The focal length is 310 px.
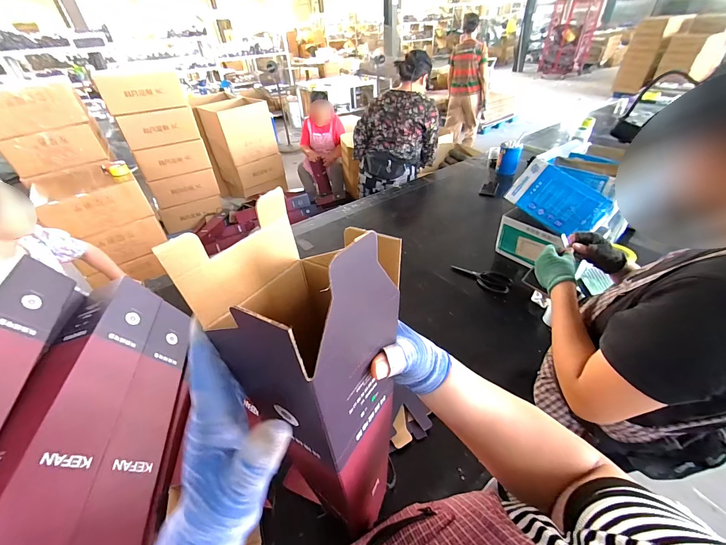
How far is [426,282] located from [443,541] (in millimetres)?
820

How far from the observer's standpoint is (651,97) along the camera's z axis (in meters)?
1.939

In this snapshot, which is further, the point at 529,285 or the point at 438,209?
the point at 438,209

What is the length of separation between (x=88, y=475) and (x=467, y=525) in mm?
565

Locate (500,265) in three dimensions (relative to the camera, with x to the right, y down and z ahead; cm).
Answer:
(51.0, -2.6, 114.3)

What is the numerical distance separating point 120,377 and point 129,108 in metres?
2.087

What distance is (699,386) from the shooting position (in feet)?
1.340

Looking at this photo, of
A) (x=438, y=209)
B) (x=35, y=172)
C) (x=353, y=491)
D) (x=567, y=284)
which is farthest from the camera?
(x=35, y=172)

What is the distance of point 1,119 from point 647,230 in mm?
2871

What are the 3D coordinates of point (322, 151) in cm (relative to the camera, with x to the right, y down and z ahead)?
(-35.1, -105.6, 270.2)

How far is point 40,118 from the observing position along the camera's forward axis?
5.578 ft

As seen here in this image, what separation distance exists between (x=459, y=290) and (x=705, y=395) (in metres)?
0.643

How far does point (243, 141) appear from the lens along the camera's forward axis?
2.596 meters

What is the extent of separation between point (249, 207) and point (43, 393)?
2.182 m

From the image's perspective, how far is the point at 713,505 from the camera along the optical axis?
1088 millimetres

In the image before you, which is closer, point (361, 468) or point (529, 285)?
point (361, 468)

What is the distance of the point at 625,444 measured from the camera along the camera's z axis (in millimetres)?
613

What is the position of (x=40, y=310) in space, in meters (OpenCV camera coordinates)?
(-0.594, 0.069, 0.568)

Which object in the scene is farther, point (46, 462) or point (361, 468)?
point (46, 462)

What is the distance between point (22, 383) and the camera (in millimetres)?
500

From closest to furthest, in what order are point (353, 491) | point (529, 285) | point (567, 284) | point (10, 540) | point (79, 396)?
point (353, 491) < point (10, 540) < point (79, 396) < point (567, 284) < point (529, 285)

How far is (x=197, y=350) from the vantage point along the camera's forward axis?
232 millimetres

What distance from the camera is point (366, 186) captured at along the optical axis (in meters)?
1.814
